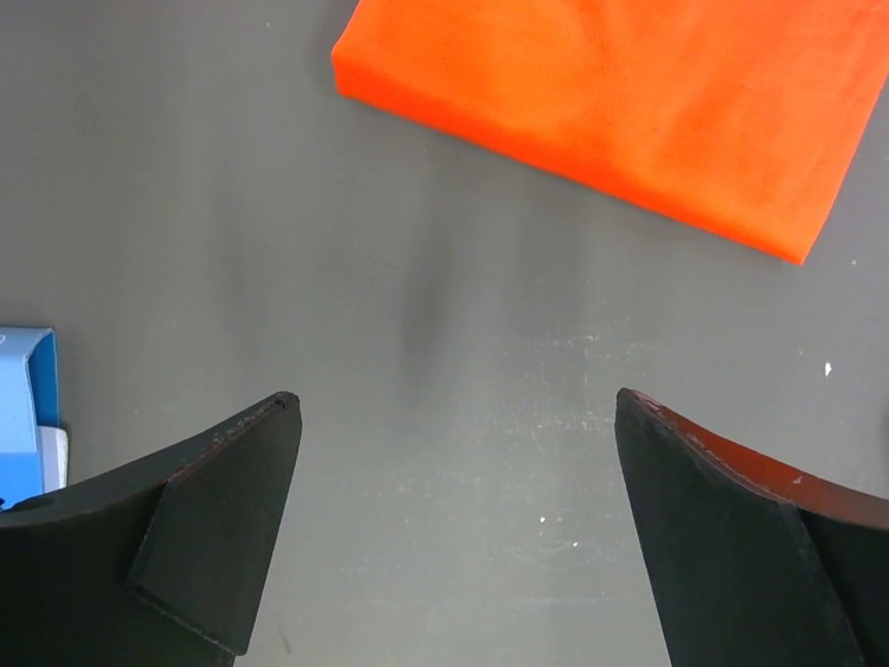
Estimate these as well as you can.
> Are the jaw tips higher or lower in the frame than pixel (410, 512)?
higher
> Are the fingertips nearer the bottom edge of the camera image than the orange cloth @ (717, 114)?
yes
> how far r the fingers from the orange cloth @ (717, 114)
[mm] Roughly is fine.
156 mm
